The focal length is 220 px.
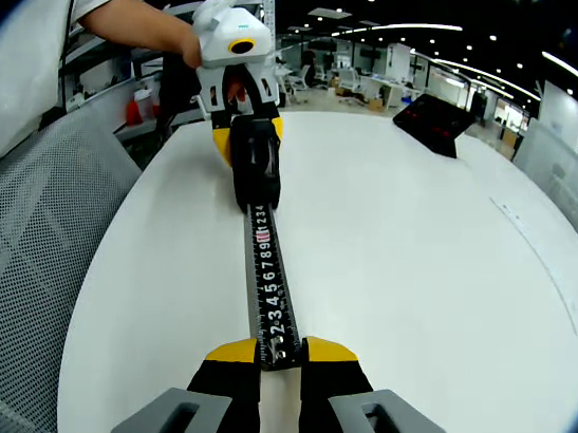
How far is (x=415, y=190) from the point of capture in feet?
0.888

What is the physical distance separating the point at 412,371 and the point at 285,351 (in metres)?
0.089

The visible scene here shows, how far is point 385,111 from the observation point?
350.9cm

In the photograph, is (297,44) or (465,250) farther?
(297,44)

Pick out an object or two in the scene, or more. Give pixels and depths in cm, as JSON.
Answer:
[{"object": "blade", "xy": [268, 297], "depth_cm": 13.5}, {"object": "case", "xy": [255, 170], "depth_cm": 19.6}]

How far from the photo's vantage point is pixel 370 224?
0.214 meters

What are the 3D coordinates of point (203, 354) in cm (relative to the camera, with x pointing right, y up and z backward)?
(-5.4, -8.7, -11.5)

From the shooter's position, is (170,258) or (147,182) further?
(147,182)

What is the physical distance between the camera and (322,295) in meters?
0.154

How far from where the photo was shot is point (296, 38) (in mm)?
4268

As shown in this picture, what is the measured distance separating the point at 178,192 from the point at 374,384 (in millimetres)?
282

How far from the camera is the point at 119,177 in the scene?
10.68 inches

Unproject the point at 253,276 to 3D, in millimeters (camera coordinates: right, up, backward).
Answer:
(-25, -41, -150)

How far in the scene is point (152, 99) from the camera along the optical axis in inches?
35.35

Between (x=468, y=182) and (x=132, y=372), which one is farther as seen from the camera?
(x=468, y=182)

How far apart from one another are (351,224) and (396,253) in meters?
0.054

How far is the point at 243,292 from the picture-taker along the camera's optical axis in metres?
0.154

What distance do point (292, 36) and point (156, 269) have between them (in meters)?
6.111
